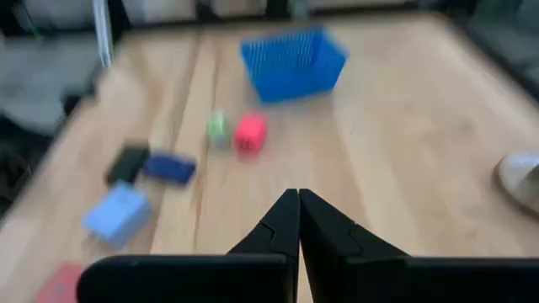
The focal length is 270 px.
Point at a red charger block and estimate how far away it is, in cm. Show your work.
Pixel: (249, 135)
Edges: (246, 153), (254, 114)
Size in pixels = √((254 - 246)² + (153 - 114)²) = 40 px
Real size ≈ 5.4 cm
Depth = focal length · real size / size in pixels = 270 · 5.4 / 40 = 36.5 cm
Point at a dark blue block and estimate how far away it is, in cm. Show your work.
Pixel: (169, 167)
Edges: (145, 162), (193, 173)
Size in pixels = √((193 - 145)² + (173 - 162)²) = 49 px
Real size ≈ 6.3 cm
Depth = focal length · real size / size in pixels = 270 · 6.3 / 49 = 34.7 cm
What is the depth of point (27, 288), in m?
0.267
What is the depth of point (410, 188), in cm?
31.8
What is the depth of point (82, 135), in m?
0.413
